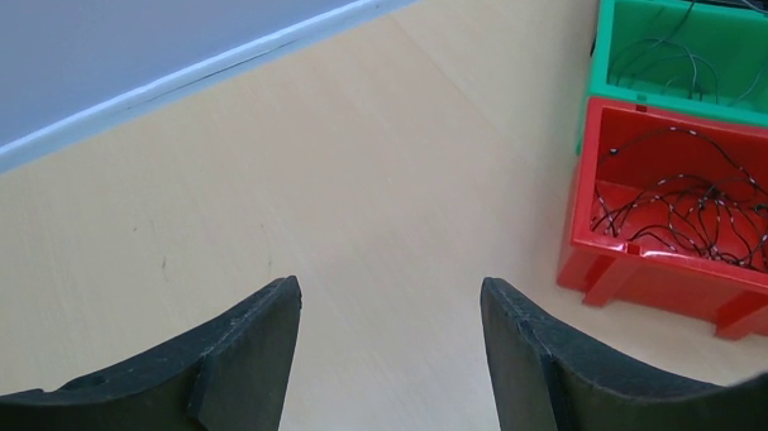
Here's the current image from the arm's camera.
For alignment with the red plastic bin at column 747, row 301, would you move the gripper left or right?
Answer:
right
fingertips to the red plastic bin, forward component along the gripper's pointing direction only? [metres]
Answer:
0.069
